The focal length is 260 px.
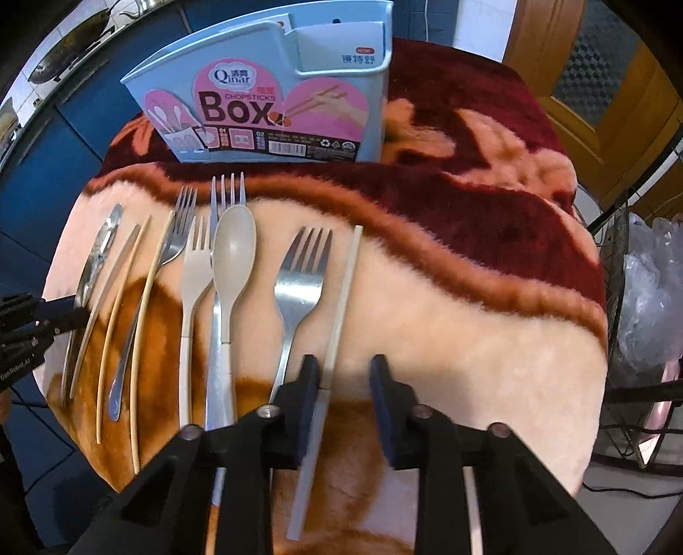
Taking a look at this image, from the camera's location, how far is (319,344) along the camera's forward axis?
128 mm

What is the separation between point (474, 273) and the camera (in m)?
0.131

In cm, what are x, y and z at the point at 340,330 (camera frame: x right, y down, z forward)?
(-0.1, 1.7, 12.9)

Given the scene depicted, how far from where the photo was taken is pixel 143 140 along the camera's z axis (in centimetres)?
21.2

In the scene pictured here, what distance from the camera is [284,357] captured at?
0.126 metres

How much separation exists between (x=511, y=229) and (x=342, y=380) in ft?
0.447

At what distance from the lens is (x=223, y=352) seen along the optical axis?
0.121 meters

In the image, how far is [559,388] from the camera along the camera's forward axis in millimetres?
107

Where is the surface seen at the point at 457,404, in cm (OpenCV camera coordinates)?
(5.7, 5.4, 11.3)

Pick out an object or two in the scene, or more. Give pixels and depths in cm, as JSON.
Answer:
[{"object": "steel fork", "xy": [298, 281], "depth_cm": 13.2}, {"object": "beige fork", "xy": [194, 273], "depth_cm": 14.4}, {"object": "beige spoon", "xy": [232, 252], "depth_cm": 13.7}, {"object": "grey-white chopstick", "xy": [341, 308], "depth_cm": 13.2}]

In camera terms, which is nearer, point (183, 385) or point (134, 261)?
point (183, 385)

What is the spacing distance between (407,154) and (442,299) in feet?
0.406

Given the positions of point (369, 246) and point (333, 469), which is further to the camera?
point (369, 246)

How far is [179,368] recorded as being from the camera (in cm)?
12.9

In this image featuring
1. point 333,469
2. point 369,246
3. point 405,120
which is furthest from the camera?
point 405,120

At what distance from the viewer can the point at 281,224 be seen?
14.9cm

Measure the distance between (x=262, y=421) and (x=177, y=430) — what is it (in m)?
0.097

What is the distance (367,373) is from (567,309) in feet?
0.437
